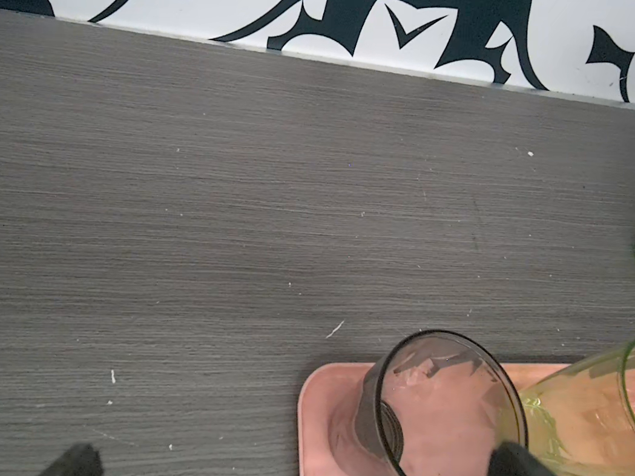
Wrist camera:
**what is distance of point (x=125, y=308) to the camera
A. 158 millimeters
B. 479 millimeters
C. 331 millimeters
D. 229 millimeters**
C

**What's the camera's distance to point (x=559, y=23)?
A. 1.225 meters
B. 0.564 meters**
B

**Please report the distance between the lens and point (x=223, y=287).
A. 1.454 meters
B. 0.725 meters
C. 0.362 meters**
C

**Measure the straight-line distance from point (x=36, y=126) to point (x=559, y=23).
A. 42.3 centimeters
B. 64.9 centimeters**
B

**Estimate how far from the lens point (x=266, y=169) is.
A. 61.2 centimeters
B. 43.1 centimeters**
B

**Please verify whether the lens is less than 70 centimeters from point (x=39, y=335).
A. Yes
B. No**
A

